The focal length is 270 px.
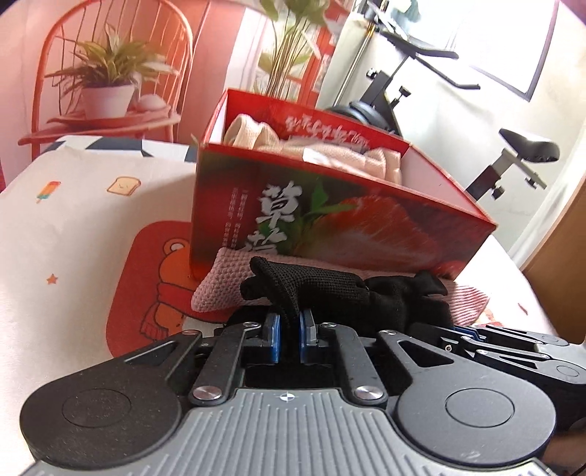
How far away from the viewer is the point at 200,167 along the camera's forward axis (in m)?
0.17

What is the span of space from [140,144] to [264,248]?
37.3 cm

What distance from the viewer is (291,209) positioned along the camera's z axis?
19.7 cm

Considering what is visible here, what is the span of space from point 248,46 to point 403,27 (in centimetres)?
117.9

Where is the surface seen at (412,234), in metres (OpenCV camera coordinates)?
(0.112, -0.011, 0.229)

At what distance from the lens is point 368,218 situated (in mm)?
210

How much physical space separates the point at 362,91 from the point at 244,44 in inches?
34.90

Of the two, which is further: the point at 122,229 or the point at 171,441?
the point at 122,229

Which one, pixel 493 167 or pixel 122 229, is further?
pixel 493 167

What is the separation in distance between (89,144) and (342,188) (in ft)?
1.51

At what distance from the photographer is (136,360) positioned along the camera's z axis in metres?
0.07

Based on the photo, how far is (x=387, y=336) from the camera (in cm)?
9.1

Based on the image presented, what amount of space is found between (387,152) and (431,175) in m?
0.08

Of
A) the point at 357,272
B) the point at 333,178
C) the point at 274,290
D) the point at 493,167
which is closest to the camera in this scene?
the point at 274,290

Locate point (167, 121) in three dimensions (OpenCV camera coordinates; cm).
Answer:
(-34.0, -35.5, 65.9)

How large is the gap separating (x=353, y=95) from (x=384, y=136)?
116.0cm

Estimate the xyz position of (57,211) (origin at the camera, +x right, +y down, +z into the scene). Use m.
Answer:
(-0.277, -0.043, 0.239)

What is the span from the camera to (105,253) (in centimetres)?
22.5

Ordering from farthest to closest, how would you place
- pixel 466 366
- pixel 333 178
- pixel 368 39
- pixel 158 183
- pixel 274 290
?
pixel 368 39
pixel 158 183
pixel 333 178
pixel 274 290
pixel 466 366

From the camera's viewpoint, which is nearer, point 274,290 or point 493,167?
point 274,290

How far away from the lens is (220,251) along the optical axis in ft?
0.64

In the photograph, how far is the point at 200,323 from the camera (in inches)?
8.23

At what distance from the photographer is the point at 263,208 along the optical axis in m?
0.19
